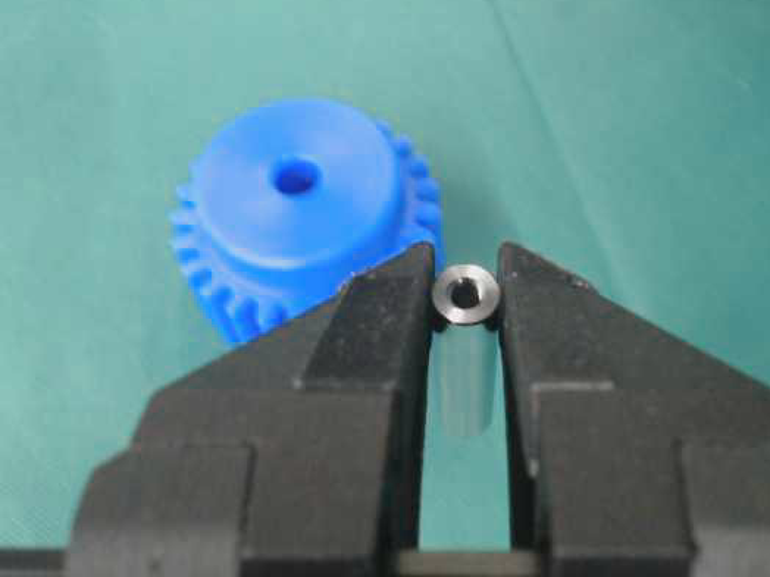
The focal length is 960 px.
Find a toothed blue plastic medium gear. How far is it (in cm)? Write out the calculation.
Pixel: (304, 194)
Edges: (177, 254), (424, 159)
Apparent size = √((424 − 177)² + (254 − 159)²) = 265 px
Physical size ≈ 7.7 cm
Depth = focal length × physical size / apparent size = 960 × 7.7 / 265 = 27.9 cm
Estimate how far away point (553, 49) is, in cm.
35.4
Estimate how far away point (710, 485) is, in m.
0.08
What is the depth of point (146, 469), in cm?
8.0
